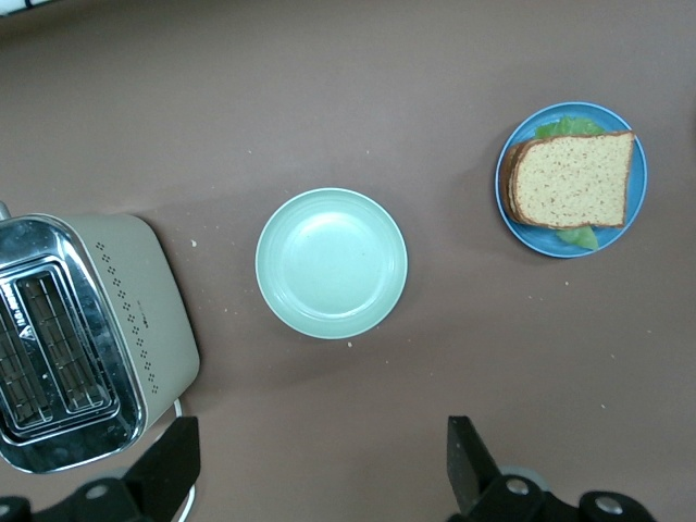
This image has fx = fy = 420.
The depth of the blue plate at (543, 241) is 562 millimetres.
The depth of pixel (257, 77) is 544 millimetres.
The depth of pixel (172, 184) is 560 millimetres.
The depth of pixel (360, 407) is 599 millimetres.
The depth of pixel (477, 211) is 569 millimetres.
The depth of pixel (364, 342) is 588 millimetres.
